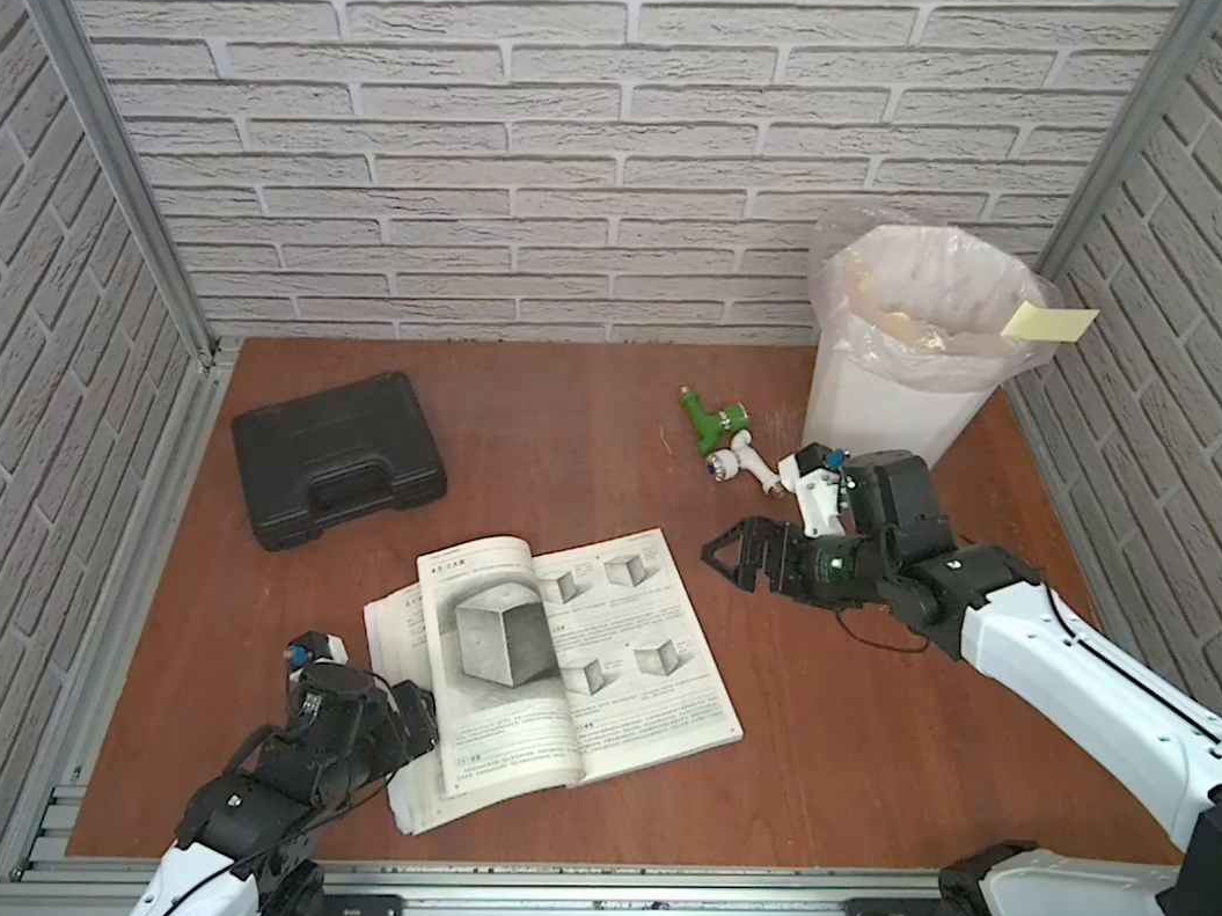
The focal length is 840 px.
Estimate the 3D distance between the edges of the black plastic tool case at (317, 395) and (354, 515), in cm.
16.9
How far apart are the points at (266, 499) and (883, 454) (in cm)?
69.6
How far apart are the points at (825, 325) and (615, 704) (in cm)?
46.1
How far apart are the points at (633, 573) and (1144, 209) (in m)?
0.73
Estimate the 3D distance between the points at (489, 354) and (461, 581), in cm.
41.5
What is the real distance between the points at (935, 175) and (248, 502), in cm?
93.5
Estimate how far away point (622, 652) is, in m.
0.92
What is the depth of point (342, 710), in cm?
66.5
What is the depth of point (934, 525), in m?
0.66
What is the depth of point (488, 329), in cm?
124.5
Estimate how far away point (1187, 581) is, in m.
0.90
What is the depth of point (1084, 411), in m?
1.08
